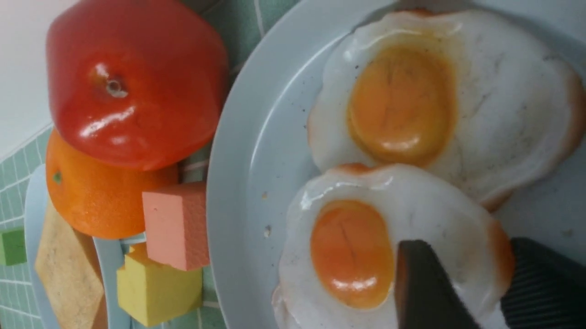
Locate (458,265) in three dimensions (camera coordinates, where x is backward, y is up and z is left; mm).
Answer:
(-122, -27, -46)

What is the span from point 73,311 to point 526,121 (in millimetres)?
398

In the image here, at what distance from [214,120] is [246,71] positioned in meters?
0.030

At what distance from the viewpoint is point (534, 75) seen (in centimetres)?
12.3

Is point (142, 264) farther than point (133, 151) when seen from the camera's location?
Yes

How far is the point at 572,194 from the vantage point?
0.398 feet

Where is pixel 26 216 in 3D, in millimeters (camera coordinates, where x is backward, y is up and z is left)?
(-438, -47, 289)

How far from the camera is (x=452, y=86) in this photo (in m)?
0.137

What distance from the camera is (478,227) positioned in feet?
0.394

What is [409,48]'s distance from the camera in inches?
5.64

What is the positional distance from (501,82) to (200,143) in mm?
134

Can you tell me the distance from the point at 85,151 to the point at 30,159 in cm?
38.1

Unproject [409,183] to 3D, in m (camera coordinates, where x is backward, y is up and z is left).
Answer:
(-0.139, -0.004, -0.036)

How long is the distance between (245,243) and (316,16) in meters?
0.118

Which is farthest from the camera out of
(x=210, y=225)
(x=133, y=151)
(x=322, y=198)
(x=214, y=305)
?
(x=214, y=305)

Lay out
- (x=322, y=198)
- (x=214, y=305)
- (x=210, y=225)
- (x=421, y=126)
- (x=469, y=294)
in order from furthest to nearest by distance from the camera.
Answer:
(x=214, y=305) > (x=210, y=225) > (x=322, y=198) > (x=421, y=126) > (x=469, y=294)

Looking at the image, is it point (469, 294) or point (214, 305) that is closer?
point (469, 294)

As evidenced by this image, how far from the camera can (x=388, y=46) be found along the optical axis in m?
0.149

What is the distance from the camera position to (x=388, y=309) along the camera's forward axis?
0.484 feet

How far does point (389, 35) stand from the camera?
149 millimetres

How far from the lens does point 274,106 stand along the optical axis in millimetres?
195

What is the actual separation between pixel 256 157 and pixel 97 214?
9.8 centimetres

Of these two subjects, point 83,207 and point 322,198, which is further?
point 83,207
